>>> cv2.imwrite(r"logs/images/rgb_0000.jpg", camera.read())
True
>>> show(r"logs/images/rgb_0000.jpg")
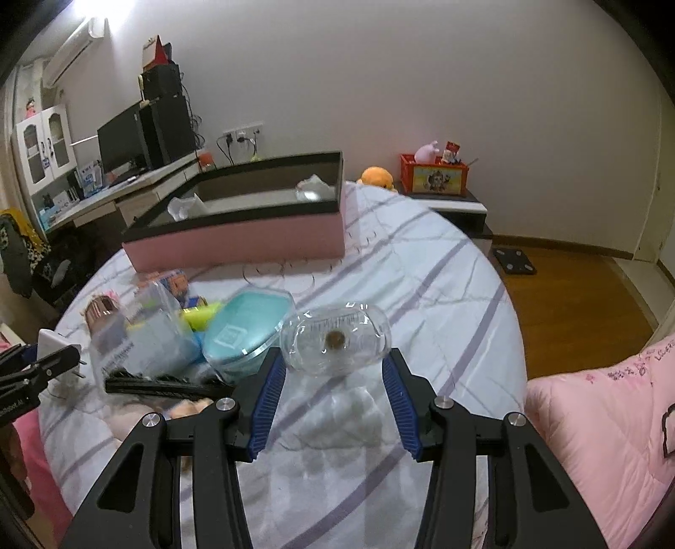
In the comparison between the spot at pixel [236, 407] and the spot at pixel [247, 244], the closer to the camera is the spot at pixel [236, 407].
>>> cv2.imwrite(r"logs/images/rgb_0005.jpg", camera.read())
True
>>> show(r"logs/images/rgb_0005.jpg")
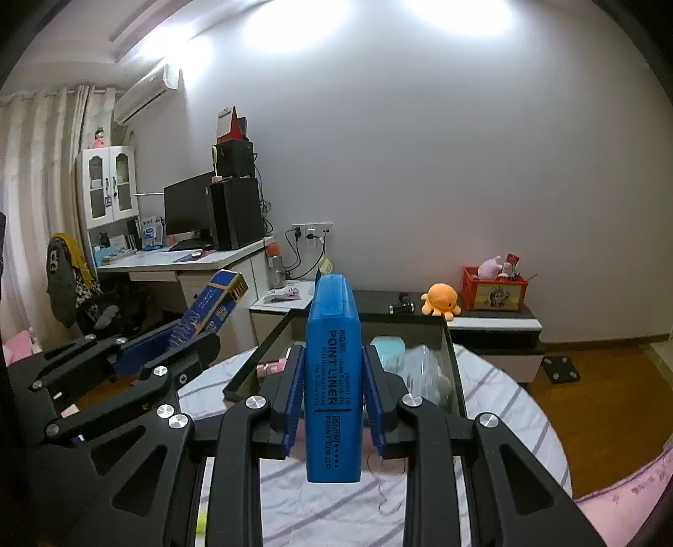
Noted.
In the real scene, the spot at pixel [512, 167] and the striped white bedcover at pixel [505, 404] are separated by 130.5 centimetres, point to point.
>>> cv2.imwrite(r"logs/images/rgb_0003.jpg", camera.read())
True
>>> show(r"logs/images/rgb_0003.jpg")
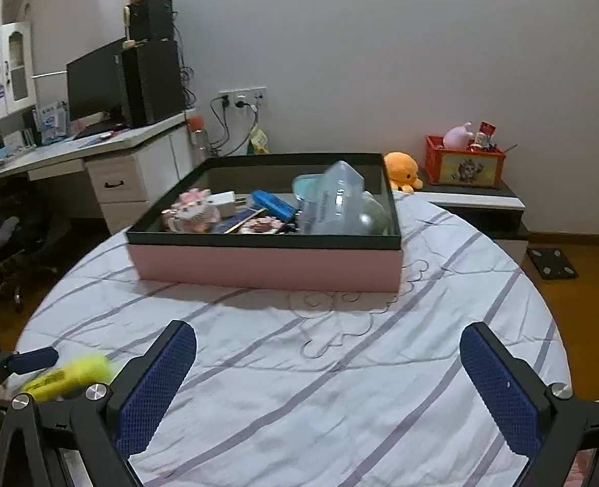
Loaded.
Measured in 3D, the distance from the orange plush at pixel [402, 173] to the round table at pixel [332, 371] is 103.8 centimetres.
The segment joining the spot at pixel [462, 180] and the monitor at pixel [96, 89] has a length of 182.8 centimetres.
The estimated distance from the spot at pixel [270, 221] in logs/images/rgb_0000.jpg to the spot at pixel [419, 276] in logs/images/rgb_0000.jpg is 14.1 centimetres.
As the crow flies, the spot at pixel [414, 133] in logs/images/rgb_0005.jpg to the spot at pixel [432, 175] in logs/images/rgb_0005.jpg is 24.0 centimetres.
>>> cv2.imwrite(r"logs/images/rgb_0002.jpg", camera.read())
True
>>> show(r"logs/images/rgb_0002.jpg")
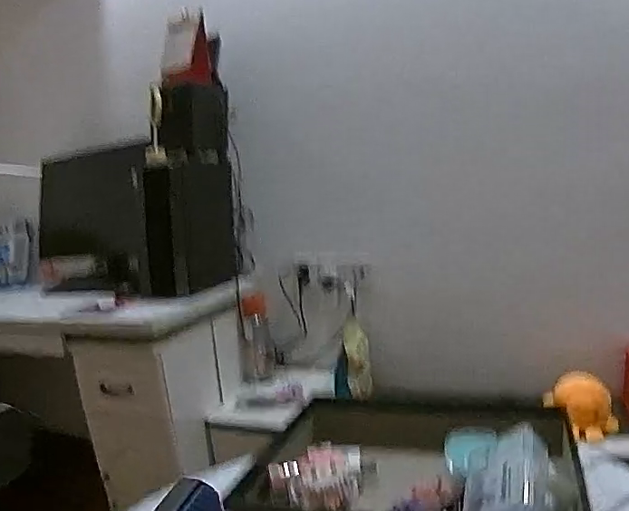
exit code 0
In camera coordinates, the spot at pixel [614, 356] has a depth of 137.0 centimetres.
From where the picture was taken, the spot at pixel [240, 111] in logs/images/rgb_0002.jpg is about 169.9 centimetres away.
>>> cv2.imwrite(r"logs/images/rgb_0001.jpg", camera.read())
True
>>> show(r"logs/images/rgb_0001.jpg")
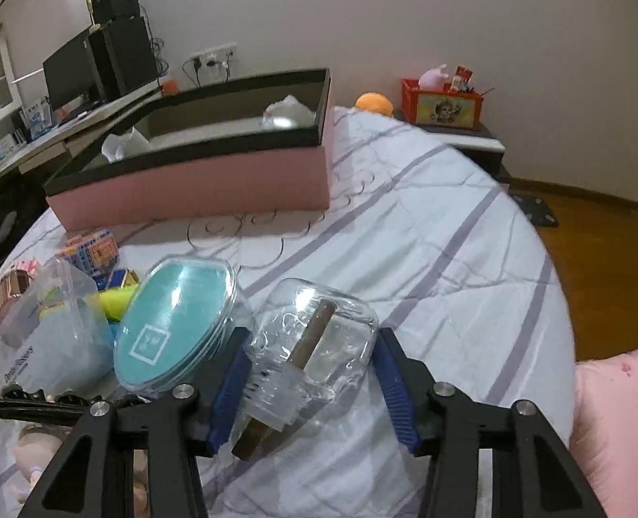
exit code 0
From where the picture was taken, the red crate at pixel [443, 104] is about 97.5 centimetres away.
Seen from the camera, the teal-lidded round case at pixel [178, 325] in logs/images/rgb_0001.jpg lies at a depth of 10.5 centimetres.
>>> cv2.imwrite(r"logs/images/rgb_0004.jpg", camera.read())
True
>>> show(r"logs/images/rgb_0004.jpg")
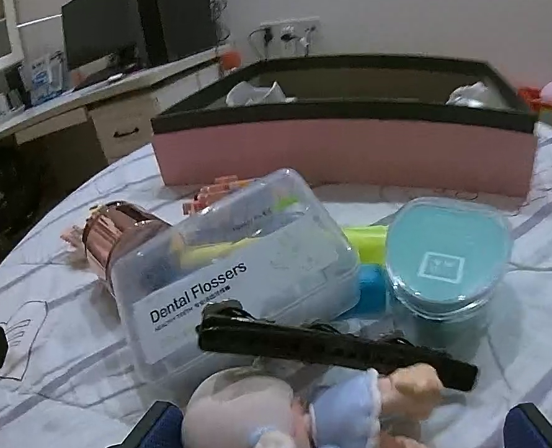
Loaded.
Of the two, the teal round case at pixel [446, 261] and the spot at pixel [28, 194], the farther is the spot at pixel [28, 194].
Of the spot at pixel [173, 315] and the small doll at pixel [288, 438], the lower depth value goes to the small doll at pixel [288, 438].
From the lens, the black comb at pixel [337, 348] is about 10.3 centimetres away.
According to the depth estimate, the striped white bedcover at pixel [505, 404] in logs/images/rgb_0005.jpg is 26.3 centimetres from the camera.
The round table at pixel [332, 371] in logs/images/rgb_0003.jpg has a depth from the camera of 21.1 centimetres.
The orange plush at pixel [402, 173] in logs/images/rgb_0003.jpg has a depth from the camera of 112.0 centimetres.
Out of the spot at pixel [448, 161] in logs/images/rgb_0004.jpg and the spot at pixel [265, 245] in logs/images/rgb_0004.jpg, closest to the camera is the spot at pixel [265, 245] in logs/images/rgb_0004.jpg.
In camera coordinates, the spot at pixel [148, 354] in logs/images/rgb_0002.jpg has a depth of 124.4 centimetres.
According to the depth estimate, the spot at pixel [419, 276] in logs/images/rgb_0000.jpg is 21.2 centimetres from the camera.
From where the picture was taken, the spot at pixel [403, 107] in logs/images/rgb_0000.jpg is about 104.9 centimetres away.
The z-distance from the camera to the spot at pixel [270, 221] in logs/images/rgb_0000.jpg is 22.9 centimetres.
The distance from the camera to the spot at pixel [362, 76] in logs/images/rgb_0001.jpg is 111.7 centimetres.
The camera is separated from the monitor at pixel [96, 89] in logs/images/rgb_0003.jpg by 126.0 centimetres.
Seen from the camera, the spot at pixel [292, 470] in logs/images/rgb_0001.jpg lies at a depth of 8.6 centimetres.
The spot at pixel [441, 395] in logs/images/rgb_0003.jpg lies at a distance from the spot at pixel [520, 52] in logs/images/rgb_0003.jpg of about 152.9 centimetres.
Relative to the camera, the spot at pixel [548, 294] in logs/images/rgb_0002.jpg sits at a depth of 142.3 centimetres.
